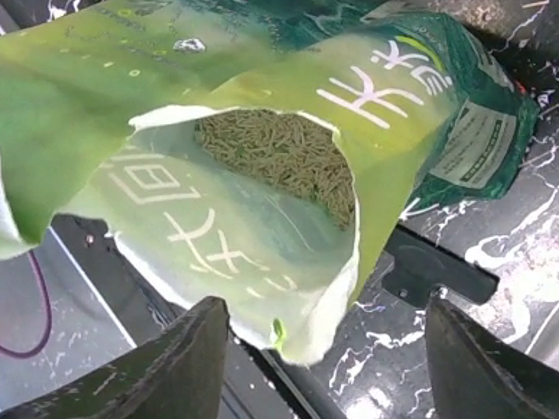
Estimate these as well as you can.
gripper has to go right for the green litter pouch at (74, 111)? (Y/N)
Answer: N
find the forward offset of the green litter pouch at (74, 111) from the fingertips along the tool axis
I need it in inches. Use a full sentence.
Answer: Measured along the approach axis, the fingertips are short of the green litter pouch at (74, 111) by 2.8 in.
